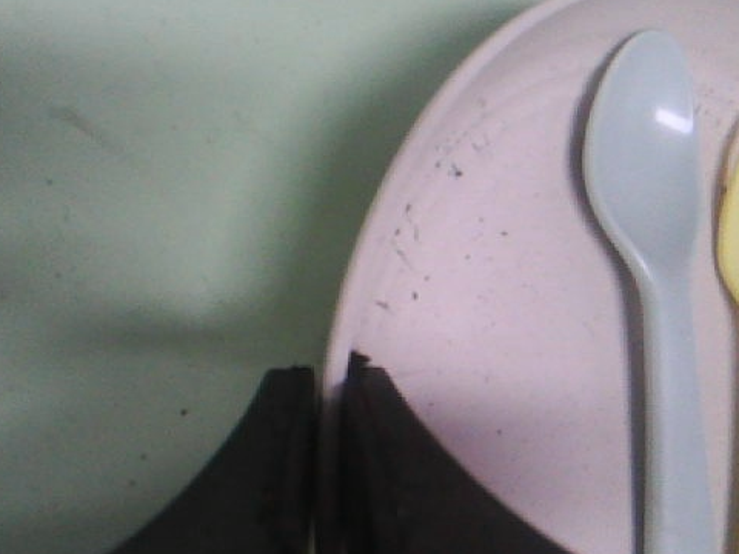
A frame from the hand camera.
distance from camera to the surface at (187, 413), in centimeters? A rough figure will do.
13 cm.

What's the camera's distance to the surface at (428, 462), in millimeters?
91 mm.

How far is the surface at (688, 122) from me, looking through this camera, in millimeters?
193 mm.

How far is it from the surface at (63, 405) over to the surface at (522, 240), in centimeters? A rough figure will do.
10 cm.

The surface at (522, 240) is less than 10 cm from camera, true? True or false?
False.

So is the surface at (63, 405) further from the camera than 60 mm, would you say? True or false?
True.

